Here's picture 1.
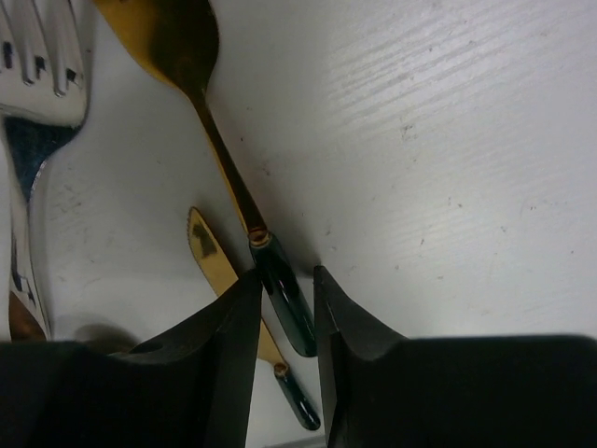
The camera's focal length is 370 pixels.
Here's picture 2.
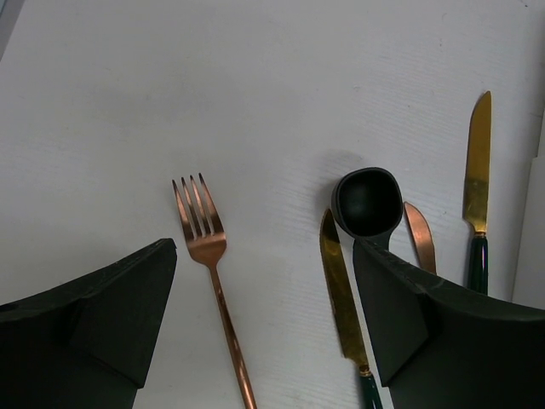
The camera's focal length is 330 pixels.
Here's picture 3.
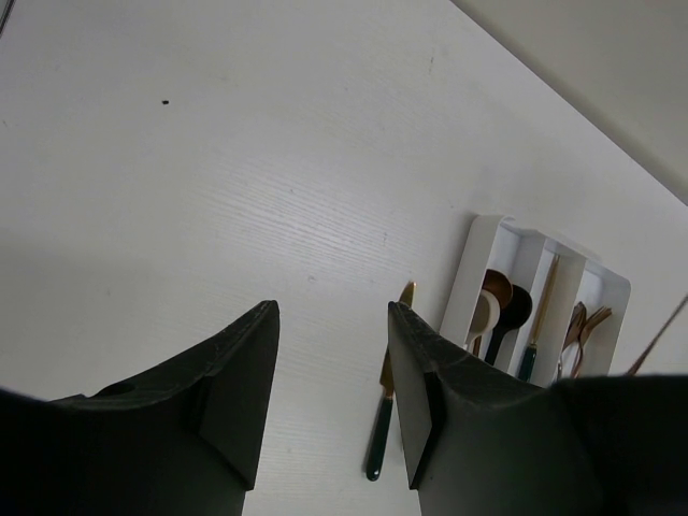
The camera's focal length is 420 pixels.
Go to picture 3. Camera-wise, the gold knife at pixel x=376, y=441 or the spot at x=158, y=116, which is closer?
The spot at x=158, y=116
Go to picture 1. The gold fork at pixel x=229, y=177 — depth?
0.115m
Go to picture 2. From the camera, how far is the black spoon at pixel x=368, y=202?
0.231m
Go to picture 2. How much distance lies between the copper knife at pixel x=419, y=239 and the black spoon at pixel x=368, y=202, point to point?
0.052m
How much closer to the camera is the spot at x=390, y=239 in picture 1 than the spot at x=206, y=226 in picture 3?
0.179m
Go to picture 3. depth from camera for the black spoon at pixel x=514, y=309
0.433m
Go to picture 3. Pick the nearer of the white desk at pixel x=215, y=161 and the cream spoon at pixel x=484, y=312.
The white desk
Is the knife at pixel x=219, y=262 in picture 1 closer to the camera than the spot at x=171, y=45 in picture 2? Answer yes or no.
Yes
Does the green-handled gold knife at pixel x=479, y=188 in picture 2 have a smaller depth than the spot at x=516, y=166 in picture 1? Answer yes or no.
No
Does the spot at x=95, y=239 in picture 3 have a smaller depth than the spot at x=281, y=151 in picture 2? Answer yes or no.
No
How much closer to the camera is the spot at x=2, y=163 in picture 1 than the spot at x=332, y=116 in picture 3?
0.251m
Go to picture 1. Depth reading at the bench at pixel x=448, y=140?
0.113m
